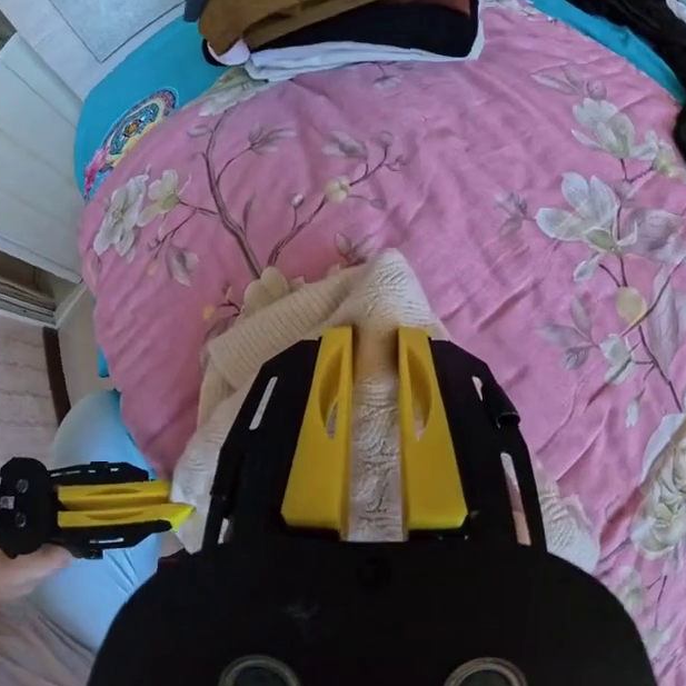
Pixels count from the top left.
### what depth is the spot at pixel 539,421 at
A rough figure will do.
7 in

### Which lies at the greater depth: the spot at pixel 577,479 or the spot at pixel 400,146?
The spot at pixel 400,146

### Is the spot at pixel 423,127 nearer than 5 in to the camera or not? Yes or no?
No

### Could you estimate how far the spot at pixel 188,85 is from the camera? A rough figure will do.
15 in

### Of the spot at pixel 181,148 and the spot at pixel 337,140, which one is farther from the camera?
The spot at pixel 181,148

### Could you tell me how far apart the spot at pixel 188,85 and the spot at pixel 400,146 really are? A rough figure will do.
17 in

